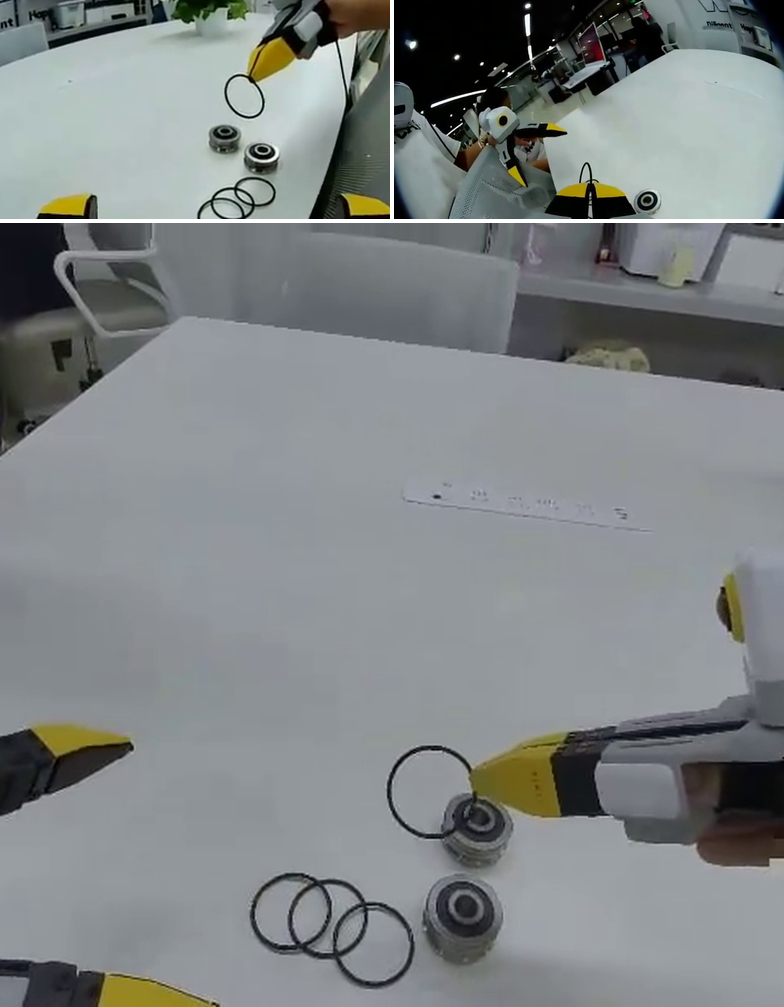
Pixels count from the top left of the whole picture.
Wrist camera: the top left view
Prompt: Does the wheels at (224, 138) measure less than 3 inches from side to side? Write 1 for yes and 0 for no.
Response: 1

